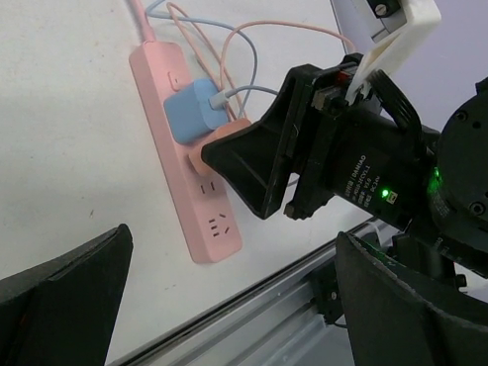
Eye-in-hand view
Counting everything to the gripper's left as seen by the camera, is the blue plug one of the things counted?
yes
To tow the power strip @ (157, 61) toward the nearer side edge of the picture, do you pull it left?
yes
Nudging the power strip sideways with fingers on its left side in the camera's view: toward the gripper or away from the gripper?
toward the gripper
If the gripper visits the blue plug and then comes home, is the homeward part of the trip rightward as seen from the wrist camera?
yes
